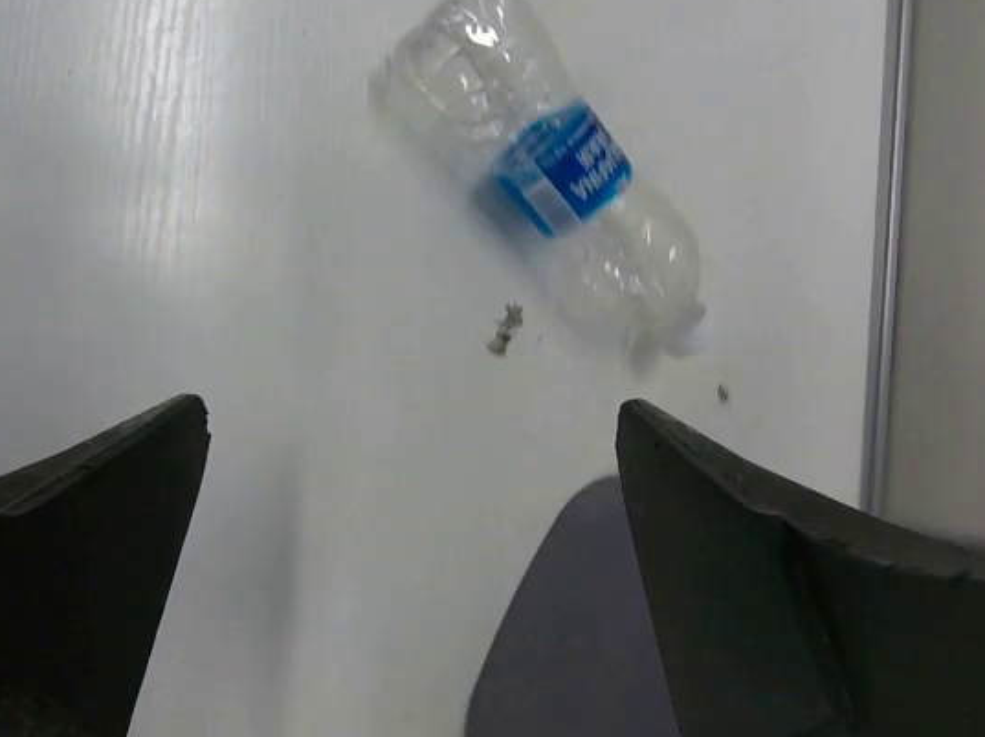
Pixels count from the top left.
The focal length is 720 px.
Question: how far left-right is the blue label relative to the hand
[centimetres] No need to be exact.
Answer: 6 centimeters right

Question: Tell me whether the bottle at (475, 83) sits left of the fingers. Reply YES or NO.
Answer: NO

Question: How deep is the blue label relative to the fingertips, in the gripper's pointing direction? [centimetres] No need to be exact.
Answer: 19 centimeters

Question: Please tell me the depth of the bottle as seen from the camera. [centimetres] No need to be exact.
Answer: 38 centimeters

